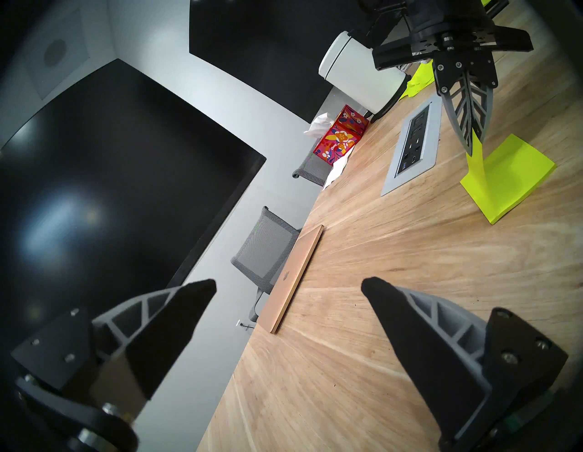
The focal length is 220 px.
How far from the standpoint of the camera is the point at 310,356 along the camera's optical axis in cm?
31.8

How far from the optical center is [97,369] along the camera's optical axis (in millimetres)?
42

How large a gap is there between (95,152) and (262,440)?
0.490 metres

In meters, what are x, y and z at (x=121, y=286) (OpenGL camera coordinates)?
(-0.201, -0.074, -0.236)

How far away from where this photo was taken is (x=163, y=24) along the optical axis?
153.2 centimetres

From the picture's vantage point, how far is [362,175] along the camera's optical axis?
56.9cm

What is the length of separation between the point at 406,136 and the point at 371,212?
0.193m

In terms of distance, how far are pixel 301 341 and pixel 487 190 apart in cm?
33.8

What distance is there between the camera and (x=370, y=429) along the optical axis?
0.519 ft

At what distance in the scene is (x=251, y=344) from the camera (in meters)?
0.612

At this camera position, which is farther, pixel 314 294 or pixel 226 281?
pixel 226 281

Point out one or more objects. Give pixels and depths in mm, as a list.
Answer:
- top neon yellow-green sticky note [475,167]: 186 mm

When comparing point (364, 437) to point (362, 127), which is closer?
point (364, 437)

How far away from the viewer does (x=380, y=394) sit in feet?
0.577

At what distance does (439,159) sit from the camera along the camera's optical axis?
0.293m

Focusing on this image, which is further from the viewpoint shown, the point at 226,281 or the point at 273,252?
the point at 226,281

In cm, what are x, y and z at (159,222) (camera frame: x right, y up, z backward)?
(-17.6, 0.2, -28.4)

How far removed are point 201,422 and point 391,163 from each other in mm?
2747
